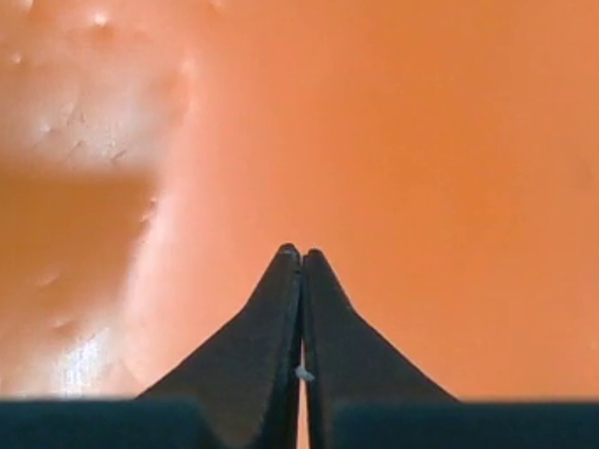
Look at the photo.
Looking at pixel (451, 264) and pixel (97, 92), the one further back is pixel (451, 264).
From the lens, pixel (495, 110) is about 245mm away.
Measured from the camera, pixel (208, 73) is 199mm away.
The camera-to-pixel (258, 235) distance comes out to 215mm.
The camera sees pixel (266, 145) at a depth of 211mm.
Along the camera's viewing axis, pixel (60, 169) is 186mm out.
